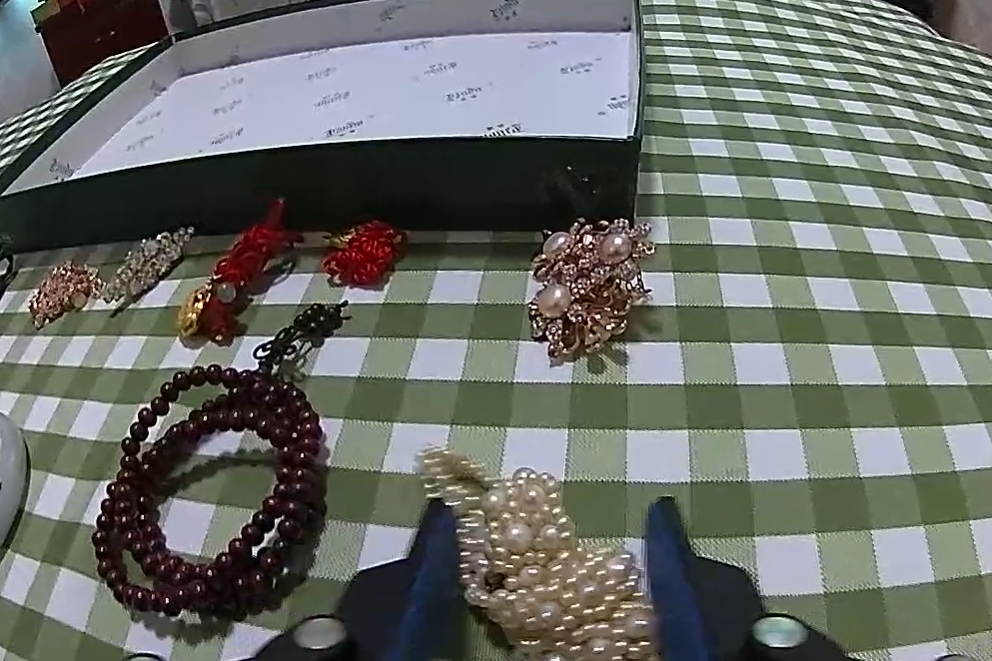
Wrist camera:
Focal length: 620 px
Prompt: I'm about to grab the pearl hair clip near column 588, row 268. How wide is it?
Response: 3.0 centimetres

Prompt: Determine whether the pearl brooch near column 571, row 610 or the pearl hair clip near column 588, row 268 is closer to the camera.
Response: the pearl brooch

Prompt: How distant is the pearl hair clip near column 588, row 268 from the pearl brooch near column 571, row 610?
Response: 9.2 centimetres

